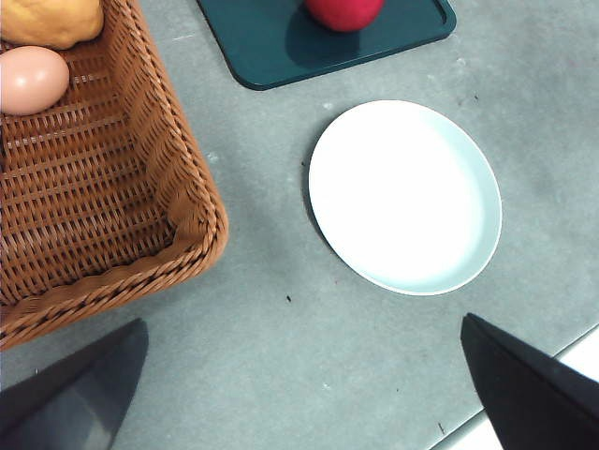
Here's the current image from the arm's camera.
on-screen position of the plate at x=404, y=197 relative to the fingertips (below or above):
above
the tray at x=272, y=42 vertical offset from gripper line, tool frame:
92 millimetres up
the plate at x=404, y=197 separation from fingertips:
292 millimetres
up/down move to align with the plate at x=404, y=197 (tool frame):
43 millimetres down
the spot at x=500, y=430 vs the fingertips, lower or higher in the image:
lower
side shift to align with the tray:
34 millimetres left
